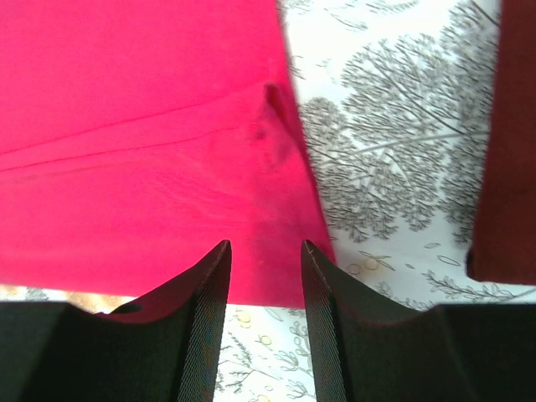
The lateral shift required before the jaws line up with the fabric near (x=153, y=146) is 6.3 centimetres to the left.
For the fingertips to be even with the fabric near (x=153, y=146), the arm must advance 6.0 centimetres.
